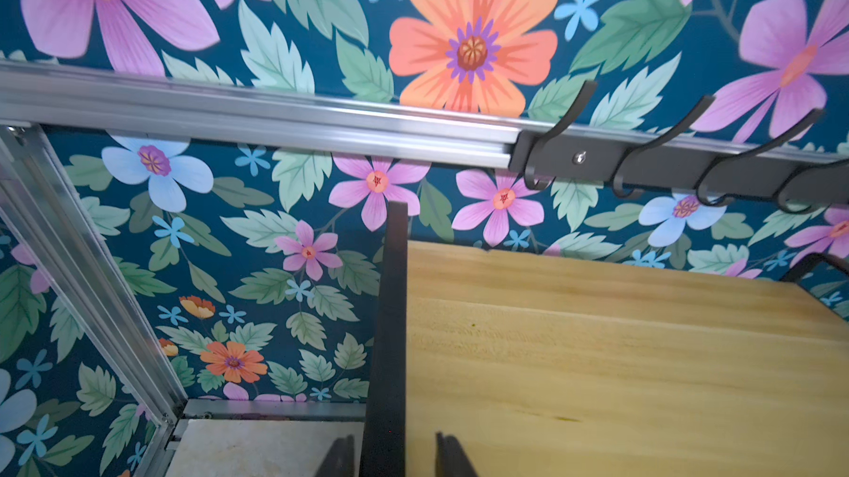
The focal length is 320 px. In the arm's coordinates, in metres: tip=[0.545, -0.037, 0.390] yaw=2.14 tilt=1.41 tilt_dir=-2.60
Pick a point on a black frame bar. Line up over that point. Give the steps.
Black frame bar: pixel (388, 330)
Going straight down, the gripper lands at: (400, 451)
Gap right in the picture ≈ -0.005 m
Gap up in the picture ≈ 0.042 m
Picture right, in the arm's axes = (cos(yaw), sin(yaw)) = (cos(2.14), sin(2.14)) = (-0.539, 0.842)
Picture up, in the arm's axes = (-sin(yaw), cos(yaw)) = (-0.842, -0.539)
Move = gap right × picture right + gap up × picture up = -0.005 × (-0.539, 0.842) + 0.042 × (-0.842, -0.539) = (-0.033, -0.027) m
New position = tip + move = (0.545, -0.037) + (-0.033, -0.027) = (0.512, -0.064) m
Length of the move = √((-0.033)² + (-0.027)²) = 0.043 m
Lined up before moving (within 0.02 m)? 0.043 ≥ 0.02, so no
